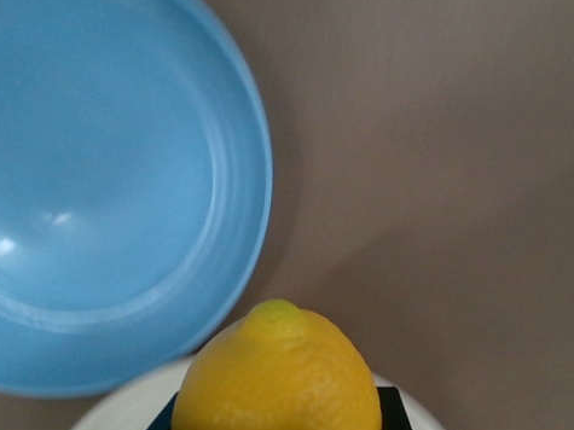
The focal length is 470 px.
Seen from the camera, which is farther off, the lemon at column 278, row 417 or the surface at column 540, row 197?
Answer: The surface at column 540, row 197
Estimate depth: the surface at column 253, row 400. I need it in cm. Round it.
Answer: 12 cm
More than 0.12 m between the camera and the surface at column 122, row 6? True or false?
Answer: True
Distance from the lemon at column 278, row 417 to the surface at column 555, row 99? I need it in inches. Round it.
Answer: 8 in
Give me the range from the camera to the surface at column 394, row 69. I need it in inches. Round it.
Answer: 9 in
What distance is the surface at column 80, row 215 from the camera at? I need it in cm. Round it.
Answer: 22 cm
